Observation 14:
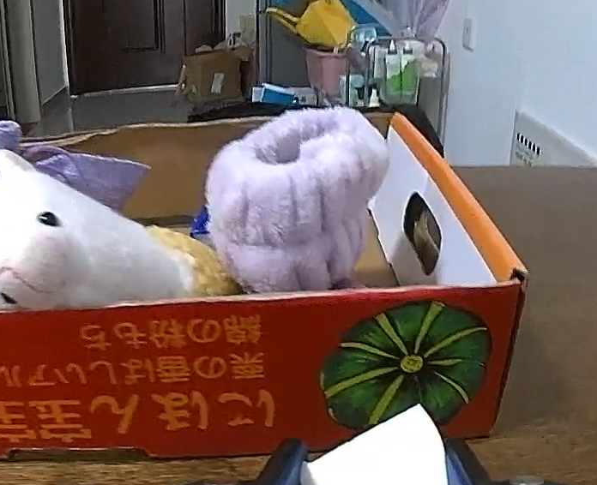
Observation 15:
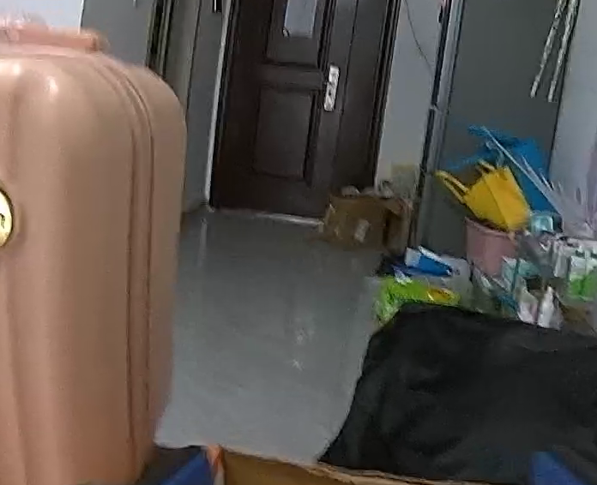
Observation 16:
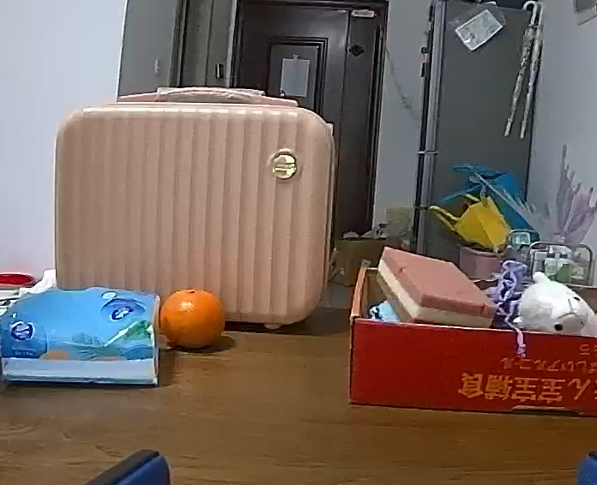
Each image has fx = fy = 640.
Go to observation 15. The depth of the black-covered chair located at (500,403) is nine hundred ninety-two millimetres.
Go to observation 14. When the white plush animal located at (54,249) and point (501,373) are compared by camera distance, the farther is point (501,373).
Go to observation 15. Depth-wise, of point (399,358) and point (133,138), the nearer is point (133,138).
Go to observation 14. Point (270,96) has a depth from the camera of two thousand seven hundred eighty-six millimetres.
